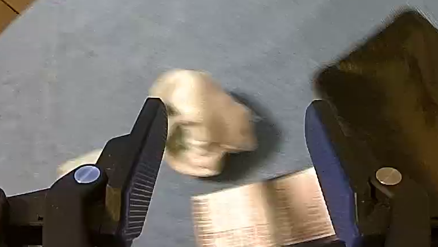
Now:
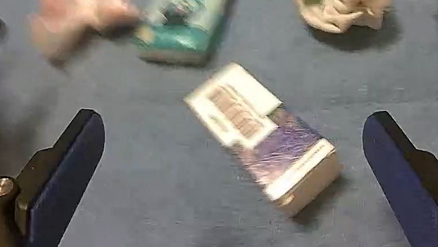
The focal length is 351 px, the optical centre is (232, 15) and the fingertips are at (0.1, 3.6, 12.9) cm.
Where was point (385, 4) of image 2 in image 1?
[243, 126]
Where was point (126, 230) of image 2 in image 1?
out of view
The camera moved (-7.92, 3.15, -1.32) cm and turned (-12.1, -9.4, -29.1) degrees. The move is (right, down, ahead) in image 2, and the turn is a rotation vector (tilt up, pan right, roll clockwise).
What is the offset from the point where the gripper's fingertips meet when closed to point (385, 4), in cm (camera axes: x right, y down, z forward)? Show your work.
Match in image 1: (243, 126)
Lens distortion: too large to triangulate
Depth ≈ 19.6 cm
Right of the camera ≈ 9.1 cm
Down from the camera ≈ -0.7 cm
From the fingertips = (right, down, depth) - fingertips = (9.1, -0.7, 19.6) - (0.1, 3.6, 12.9) = (9.0, -4.3, 6.7) cm
Between the fingers? no
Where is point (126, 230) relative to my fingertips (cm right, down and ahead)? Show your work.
Match in image 1: out of view, so can't triangulate
Depth ≈ 17.5 cm
Right of the camera ≈ -6.4 cm
Down from the camera ≈ 12.8 cm
From the fingertips = (right, down, depth) - fingertips = (-6.4, 12.8, 17.5) - (0.1, 3.6, 12.9) = (-6.5, 9.2, 4.6) cm
Between the fingers? no
